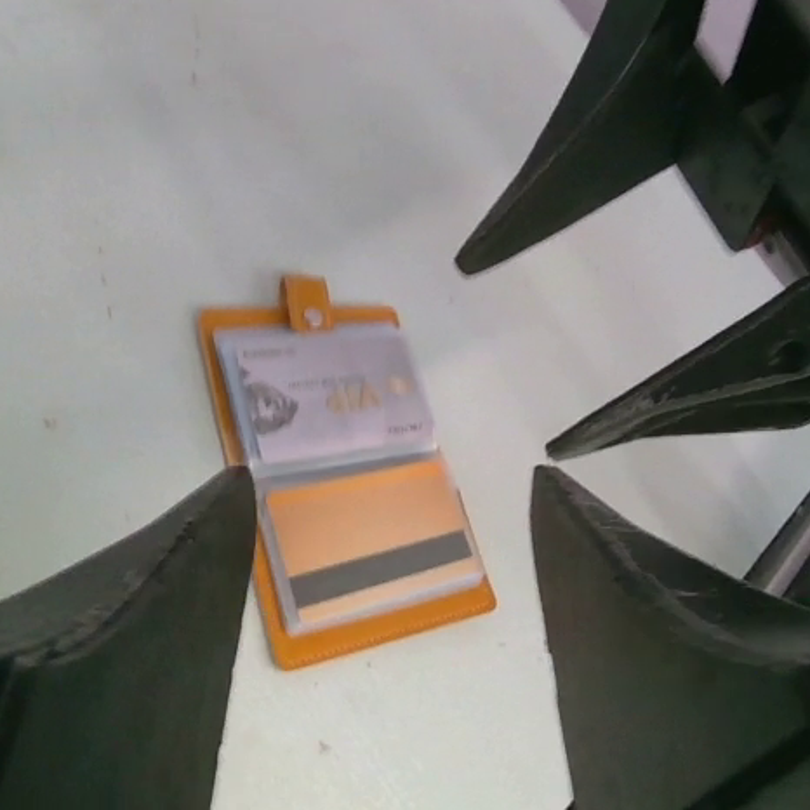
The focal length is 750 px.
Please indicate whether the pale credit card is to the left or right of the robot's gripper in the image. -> left
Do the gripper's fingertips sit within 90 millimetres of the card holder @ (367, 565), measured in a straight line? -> no
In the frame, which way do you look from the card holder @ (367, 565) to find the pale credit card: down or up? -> up
